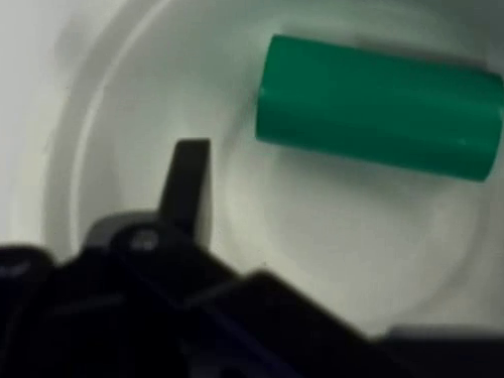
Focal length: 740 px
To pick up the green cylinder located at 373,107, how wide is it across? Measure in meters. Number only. 0.028
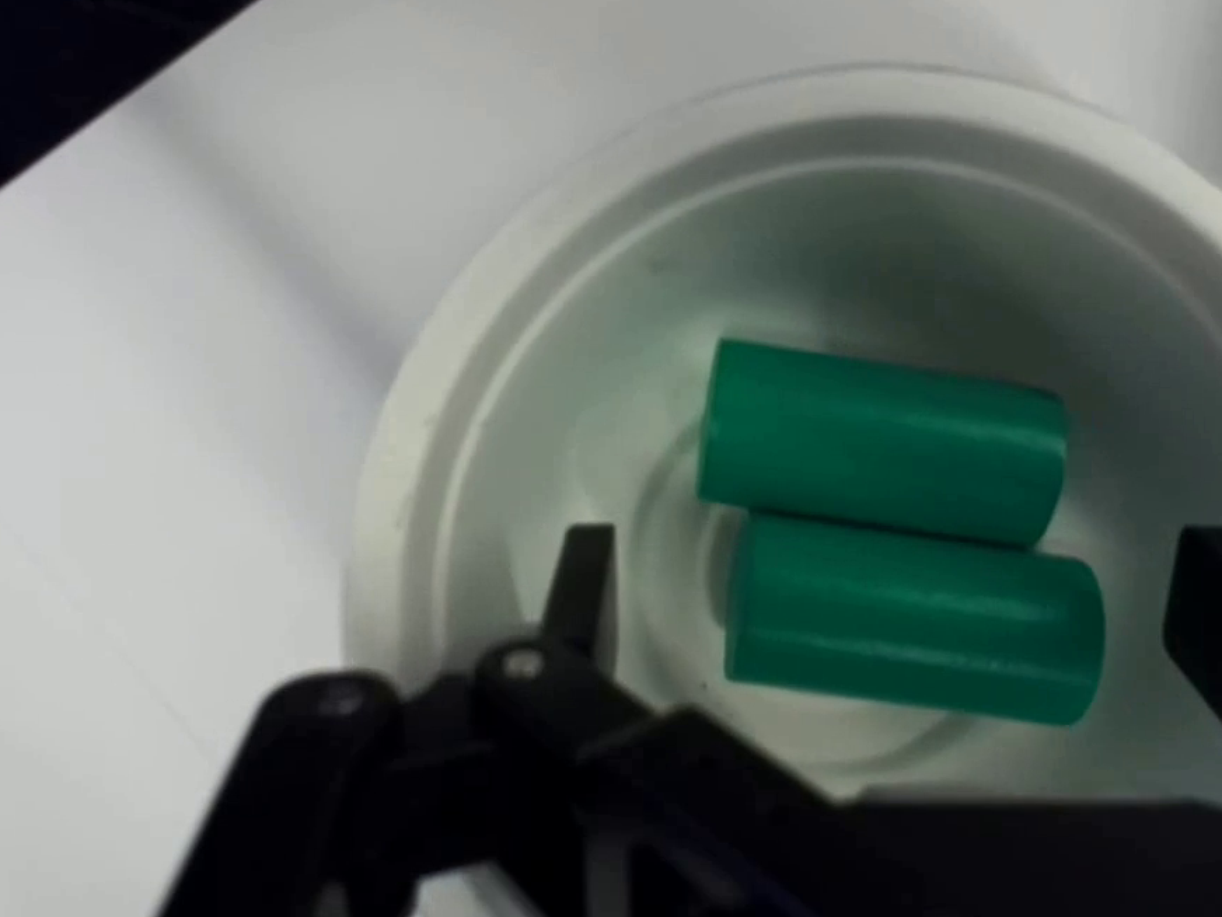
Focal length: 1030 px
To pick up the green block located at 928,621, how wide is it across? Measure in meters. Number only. 0.029
